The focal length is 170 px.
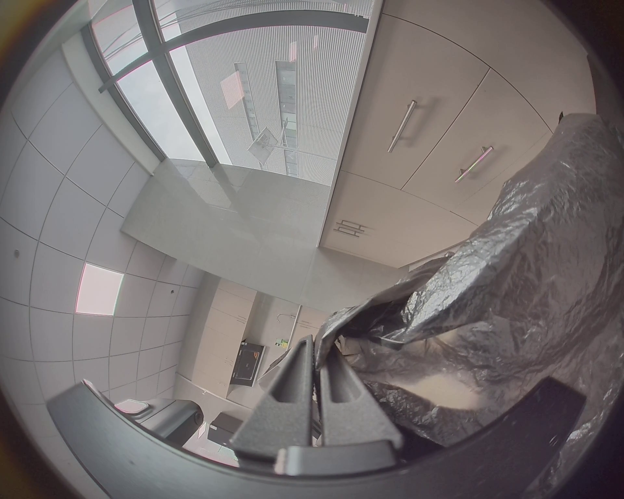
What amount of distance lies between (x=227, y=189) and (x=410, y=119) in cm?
139.3

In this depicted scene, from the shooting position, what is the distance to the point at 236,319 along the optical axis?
2.267 metres

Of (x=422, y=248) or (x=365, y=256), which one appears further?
(x=365, y=256)

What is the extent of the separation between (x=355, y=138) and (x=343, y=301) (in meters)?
1.017

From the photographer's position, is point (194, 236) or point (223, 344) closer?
point (194, 236)

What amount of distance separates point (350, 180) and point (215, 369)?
301.5 cm

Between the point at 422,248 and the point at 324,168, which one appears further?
the point at 324,168

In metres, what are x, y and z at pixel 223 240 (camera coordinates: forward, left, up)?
(1.153, 0.655, 0.072)

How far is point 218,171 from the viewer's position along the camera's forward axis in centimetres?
134.0

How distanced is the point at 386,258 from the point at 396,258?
0.074m

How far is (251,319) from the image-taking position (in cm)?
242.3

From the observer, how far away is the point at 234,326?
2.241 metres

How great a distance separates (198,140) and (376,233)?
5.043 ft

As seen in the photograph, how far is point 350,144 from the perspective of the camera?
1.361ft

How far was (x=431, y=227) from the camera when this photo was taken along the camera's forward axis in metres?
0.641

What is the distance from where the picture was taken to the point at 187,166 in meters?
1.324

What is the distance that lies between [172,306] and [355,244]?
2551 millimetres

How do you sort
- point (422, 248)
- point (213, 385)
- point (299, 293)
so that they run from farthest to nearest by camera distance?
point (213, 385) > point (299, 293) > point (422, 248)

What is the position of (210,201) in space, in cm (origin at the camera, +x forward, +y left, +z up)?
(123.5, 84.5, 40.0)

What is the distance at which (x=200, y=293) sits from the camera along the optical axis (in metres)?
2.377

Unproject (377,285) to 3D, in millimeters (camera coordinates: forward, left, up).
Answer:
(1214, -497, -272)

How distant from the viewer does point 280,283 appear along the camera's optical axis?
1.125 meters

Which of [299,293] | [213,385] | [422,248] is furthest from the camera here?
[213,385]
